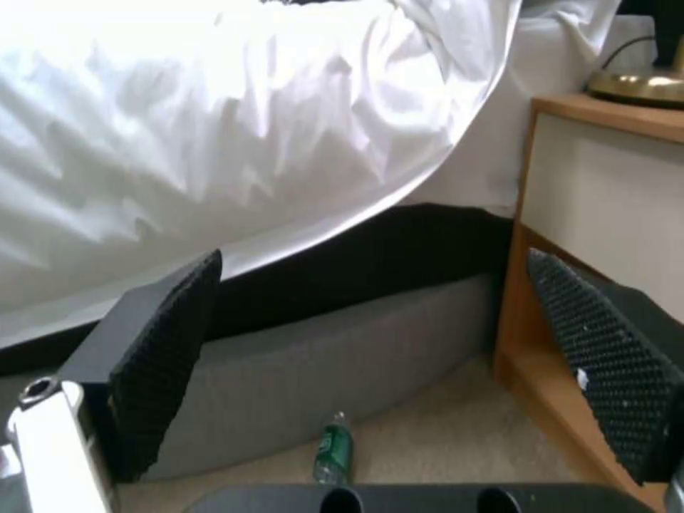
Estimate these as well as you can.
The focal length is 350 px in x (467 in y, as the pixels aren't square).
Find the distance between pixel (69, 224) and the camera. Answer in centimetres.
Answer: 40.8
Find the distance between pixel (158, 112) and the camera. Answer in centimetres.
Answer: 39.8
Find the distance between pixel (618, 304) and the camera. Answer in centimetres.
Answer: 8.4
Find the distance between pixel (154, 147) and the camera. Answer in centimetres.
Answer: 40.2
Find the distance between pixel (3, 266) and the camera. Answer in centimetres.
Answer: 40.6
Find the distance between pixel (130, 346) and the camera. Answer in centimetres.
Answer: 7.6
